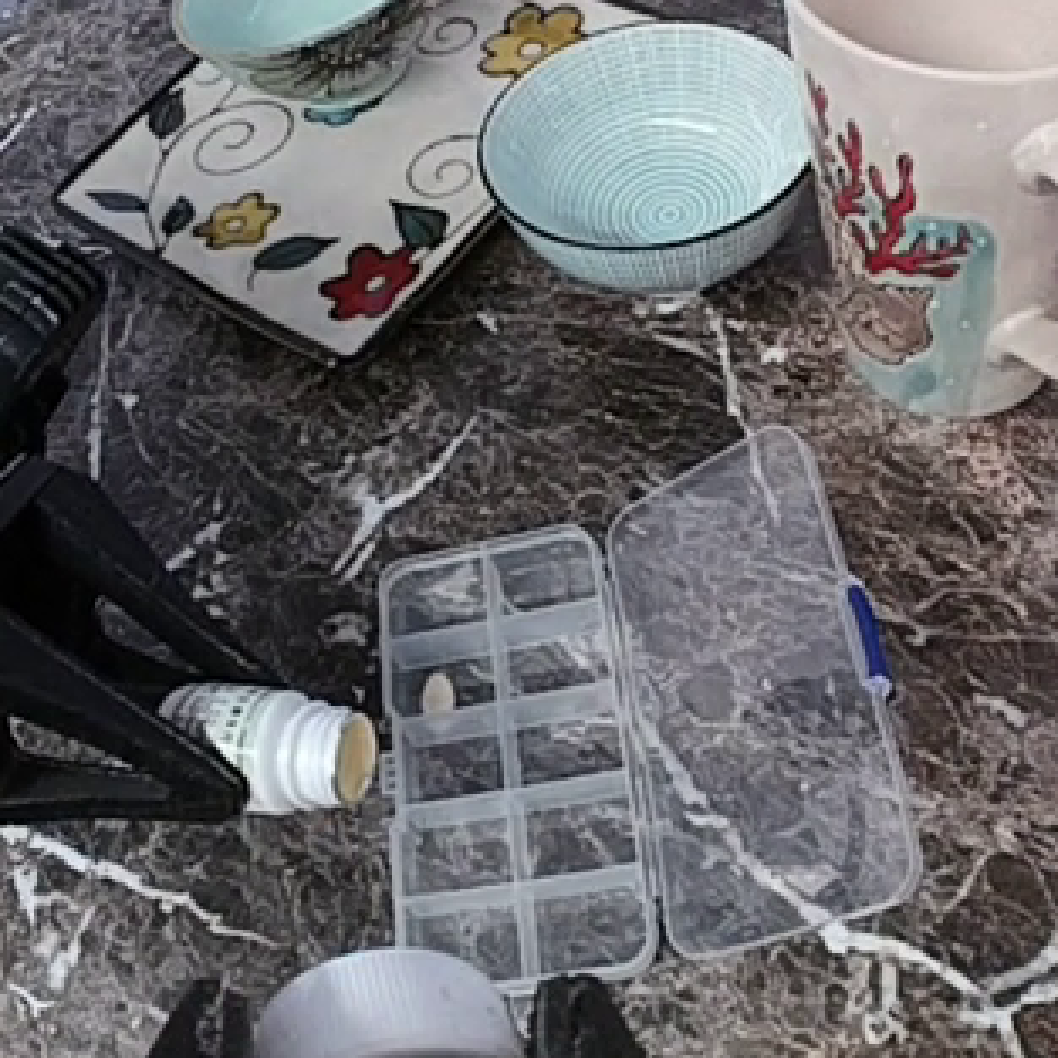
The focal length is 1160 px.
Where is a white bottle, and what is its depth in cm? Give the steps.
Position in the image: (302, 752)
Edges: (268, 687), (268, 812)
Size in pixels = 812 - 687 = 125 px
Real size: about 2.9 cm
Distance = focal length * real size / size in pixels = 1160 * 2.9 / 125 = 26.9 cm
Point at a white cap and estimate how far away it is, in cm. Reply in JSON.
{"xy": [393, 1049], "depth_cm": 8.3}
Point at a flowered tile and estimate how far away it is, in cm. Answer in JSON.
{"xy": [319, 218], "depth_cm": 45.0}
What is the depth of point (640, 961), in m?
0.262
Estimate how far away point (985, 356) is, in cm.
29.2
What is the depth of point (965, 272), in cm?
26.7
